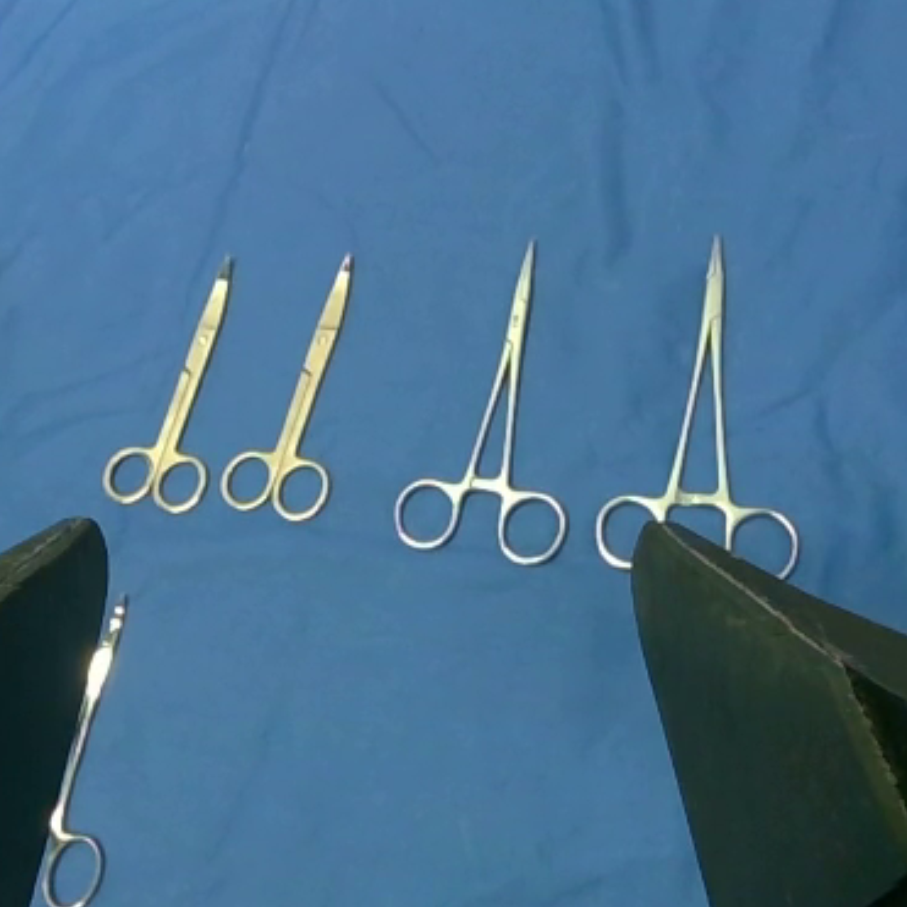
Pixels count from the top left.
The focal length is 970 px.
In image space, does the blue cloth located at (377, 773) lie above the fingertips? no
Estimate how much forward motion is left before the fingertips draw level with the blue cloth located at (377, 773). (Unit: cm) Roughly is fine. 5 cm
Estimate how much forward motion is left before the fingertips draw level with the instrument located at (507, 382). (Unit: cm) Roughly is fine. 20 cm
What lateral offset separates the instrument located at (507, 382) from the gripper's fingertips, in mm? 64 mm to the right
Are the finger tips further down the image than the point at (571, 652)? no
